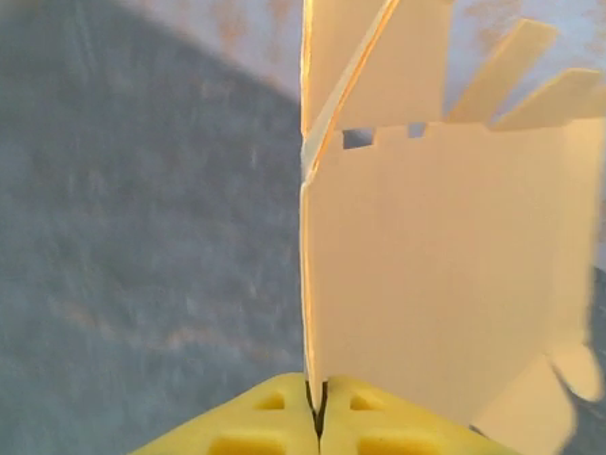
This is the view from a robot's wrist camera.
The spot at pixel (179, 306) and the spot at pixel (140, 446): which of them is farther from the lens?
The spot at pixel (179, 306)
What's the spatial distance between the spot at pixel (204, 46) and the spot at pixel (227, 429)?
~598 mm
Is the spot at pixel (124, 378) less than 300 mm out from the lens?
No
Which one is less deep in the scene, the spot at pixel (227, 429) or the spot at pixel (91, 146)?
The spot at pixel (227, 429)
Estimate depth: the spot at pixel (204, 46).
~611 mm
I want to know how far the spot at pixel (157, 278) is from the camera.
~418 mm
